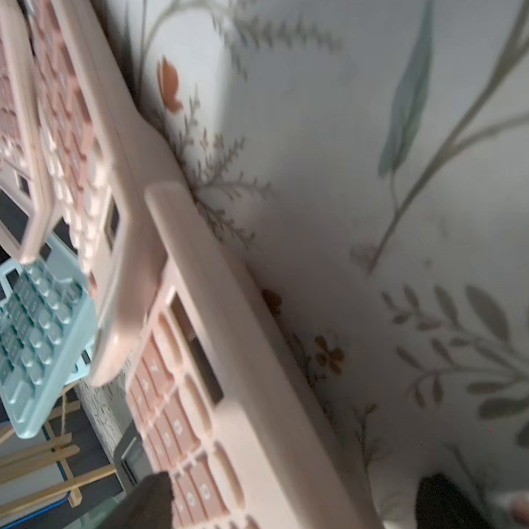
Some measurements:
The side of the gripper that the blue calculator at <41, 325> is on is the left.
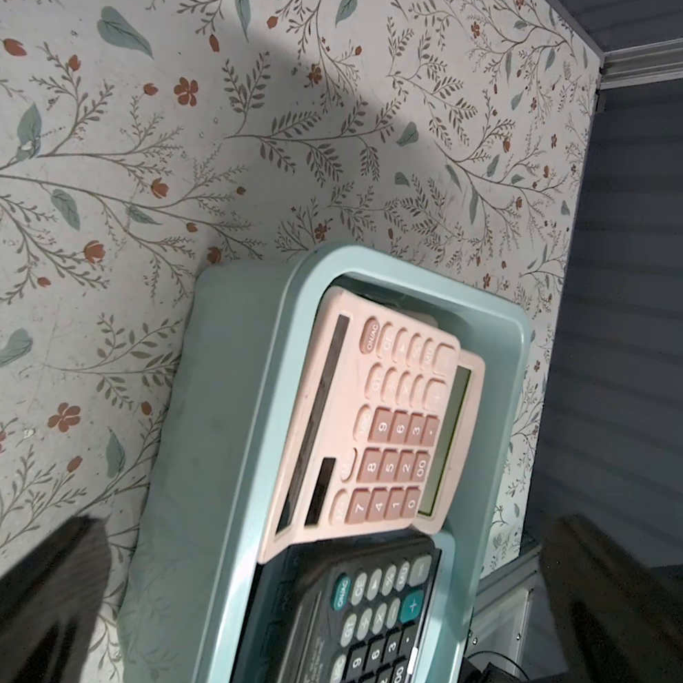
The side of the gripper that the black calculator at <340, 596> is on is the right.
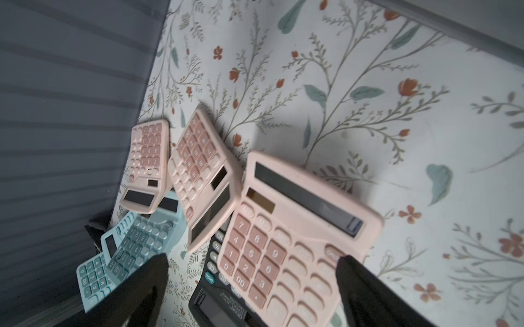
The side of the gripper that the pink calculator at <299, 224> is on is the right.
